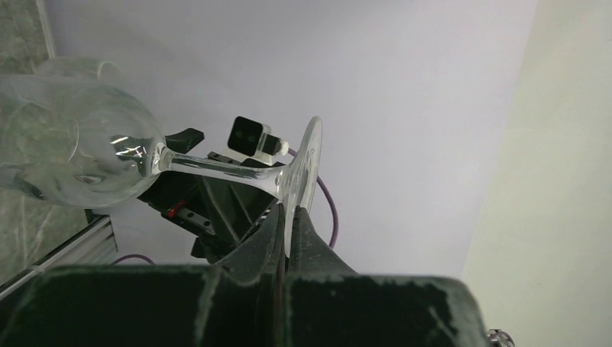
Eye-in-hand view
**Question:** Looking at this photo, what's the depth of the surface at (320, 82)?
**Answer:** About 0.603 m from the camera.

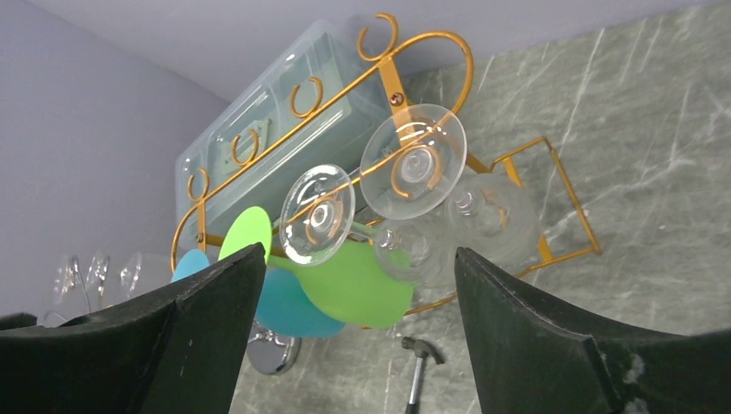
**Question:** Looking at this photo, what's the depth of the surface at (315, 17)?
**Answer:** About 0.585 m from the camera.

